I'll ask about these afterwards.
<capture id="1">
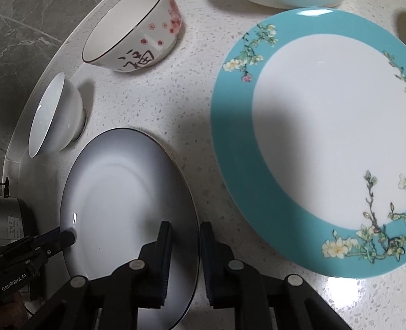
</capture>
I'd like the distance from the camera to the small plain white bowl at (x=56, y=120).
16.7 centimetres.
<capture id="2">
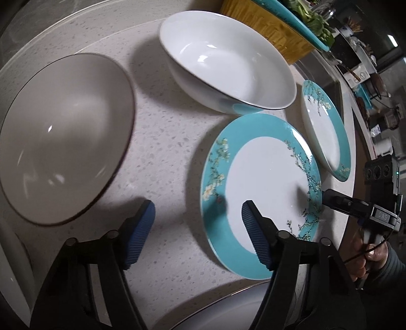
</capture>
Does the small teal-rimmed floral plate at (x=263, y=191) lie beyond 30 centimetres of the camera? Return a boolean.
False
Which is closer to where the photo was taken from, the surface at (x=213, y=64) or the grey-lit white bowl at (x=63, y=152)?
The grey-lit white bowl at (x=63, y=152).
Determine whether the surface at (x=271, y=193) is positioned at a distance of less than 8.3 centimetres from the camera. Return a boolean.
False
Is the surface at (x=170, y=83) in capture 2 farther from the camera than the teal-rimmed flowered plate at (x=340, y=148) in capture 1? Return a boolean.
True
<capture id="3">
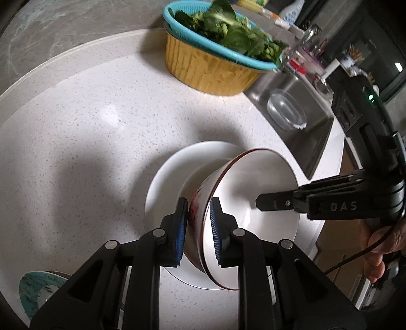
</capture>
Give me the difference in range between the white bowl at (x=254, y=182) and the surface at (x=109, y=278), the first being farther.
13.6 centimetres.
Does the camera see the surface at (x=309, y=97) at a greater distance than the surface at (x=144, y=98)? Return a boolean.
True
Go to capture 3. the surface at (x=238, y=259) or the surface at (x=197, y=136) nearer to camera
The surface at (x=238, y=259).
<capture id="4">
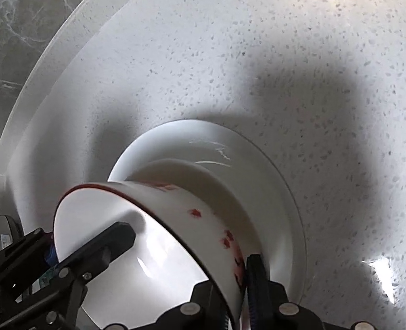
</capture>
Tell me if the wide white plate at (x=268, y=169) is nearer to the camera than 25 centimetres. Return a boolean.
True
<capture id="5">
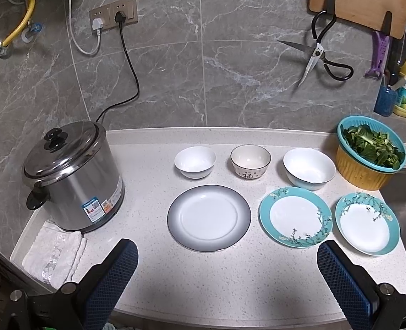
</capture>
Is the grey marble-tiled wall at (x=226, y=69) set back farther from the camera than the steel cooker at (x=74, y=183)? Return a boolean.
True
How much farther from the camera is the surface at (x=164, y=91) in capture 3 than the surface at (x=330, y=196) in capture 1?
21.2 centimetres.
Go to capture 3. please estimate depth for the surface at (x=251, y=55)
25.5 centimetres.
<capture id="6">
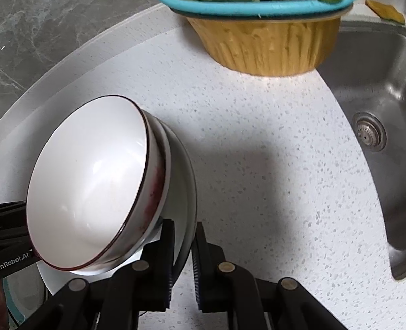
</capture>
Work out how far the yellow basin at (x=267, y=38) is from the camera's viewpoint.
18.1 centimetres.
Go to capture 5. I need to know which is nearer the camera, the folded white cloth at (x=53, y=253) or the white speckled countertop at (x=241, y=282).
The white speckled countertop.
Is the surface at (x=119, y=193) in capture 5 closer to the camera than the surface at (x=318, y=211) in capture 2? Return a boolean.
False
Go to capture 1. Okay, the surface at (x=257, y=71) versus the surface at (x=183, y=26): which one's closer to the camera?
The surface at (x=257, y=71).
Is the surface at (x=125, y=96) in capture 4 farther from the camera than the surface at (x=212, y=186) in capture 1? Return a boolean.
True
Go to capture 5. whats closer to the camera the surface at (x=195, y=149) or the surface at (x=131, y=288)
The surface at (x=131, y=288).
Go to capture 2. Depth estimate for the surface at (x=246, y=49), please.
18.5 centimetres.
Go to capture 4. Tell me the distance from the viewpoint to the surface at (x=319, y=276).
15.2 centimetres.
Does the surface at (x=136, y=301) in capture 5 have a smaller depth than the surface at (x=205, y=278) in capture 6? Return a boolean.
False
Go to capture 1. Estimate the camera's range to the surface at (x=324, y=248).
8.2 centimetres.
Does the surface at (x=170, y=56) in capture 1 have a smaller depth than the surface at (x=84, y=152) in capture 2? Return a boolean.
False
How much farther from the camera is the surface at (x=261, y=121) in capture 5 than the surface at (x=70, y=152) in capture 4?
38.0 centimetres.
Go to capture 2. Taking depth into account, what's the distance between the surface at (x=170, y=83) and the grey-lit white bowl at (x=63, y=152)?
14.5 centimetres.
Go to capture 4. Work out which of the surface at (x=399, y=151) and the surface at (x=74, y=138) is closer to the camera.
The surface at (x=399, y=151).
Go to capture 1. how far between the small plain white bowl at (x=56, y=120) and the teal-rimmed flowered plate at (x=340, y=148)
25.4 centimetres.
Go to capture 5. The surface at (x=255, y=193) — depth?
61.7 centimetres.
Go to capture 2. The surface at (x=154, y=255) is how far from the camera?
12.2 centimetres.
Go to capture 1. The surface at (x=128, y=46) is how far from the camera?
12.7 centimetres.
